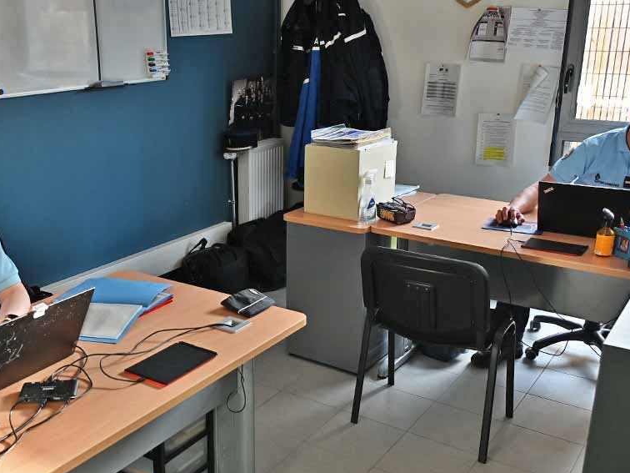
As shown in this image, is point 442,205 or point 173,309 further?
point 442,205

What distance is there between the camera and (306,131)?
4809mm

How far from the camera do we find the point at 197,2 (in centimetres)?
445

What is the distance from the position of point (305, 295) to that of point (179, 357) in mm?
1660

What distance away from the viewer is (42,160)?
365 cm

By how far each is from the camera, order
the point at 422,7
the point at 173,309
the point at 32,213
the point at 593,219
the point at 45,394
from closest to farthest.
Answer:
1. the point at 45,394
2. the point at 173,309
3. the point at 593,219
4. the point at 32,213
5. the point at 422,7

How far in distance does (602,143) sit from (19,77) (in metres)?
2.87

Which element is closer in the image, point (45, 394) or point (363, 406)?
point (45, 394)

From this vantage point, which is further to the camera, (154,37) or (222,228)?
(222,228)

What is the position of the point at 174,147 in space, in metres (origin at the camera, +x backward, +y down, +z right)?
(-4.51, -0.58, -0.91)

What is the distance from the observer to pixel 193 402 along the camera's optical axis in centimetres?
217

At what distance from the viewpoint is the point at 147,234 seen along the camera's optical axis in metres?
4.46

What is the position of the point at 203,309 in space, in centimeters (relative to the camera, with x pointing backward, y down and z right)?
(-233, 24, -37)

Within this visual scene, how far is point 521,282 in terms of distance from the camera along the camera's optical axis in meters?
3.20

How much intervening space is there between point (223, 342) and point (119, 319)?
366 mm

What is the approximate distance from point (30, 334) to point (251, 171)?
3349 millimetres

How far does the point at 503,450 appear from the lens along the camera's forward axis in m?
2.95

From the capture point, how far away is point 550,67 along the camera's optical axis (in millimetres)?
4336

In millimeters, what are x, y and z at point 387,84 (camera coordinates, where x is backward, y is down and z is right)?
(-4873, -1030, 491)

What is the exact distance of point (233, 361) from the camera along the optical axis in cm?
197

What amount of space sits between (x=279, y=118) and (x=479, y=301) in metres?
2.91

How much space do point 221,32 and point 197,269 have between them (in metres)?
1.59

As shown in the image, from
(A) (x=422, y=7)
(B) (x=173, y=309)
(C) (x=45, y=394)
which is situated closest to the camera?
(C) (x=45, y=394)
